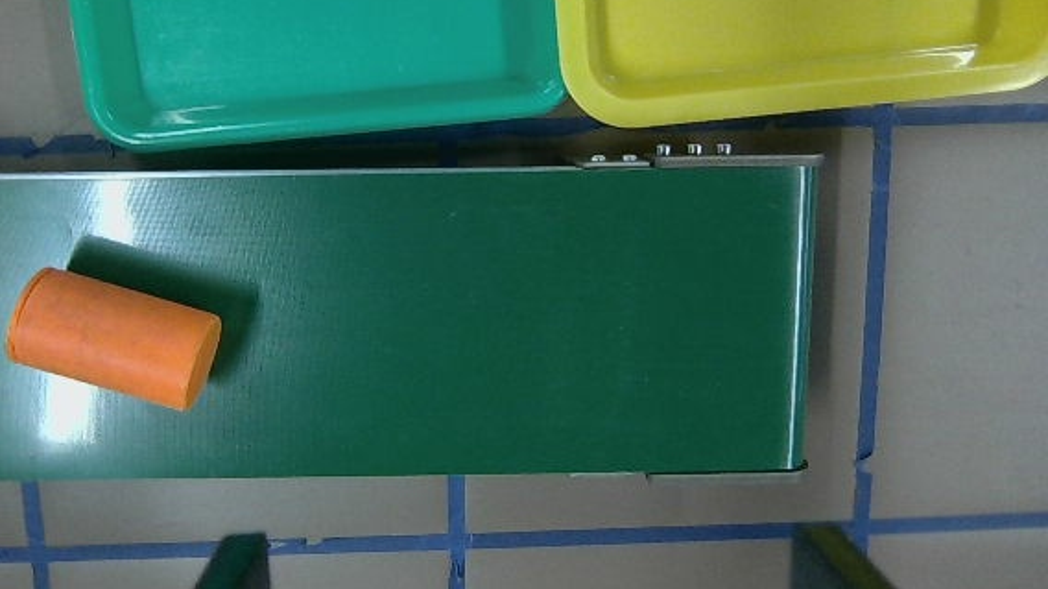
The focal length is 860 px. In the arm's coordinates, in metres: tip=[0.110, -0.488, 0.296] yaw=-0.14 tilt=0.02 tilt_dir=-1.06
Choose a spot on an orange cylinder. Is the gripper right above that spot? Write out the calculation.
Orange cylinder: at (95, 331)
Going straight down, the gripper lands at: (483, 297)
Offset right in the image ≈ -0.176 m
Offset up in the image ≈ -0.009 m
Image right, in the arm's axes = (cos(yaw), sin(yaw)) = (cos(-0.14), sin(-0.14)) = (0.990, -0.140)
Image up, in the arm's axes = (-sin(yaw), cos(yaw)) = (0.140, 0.990)
Move = offset right * image right + offset up * image up = -0.176 * (0.990, -0.140) + (-0.009) * (0.140, 0.990) = (-0.175, 0.016) m
New position = tip + move = (0.110, -0.488) + (-0.175, 0.016) = (-0.065, -0.472) m
Length of the move = sqrt((-0.175)^2 + 0.016^2) = 0.176 m
Lined up (within 0.02 m)? 0.176 >= 0.02, so no
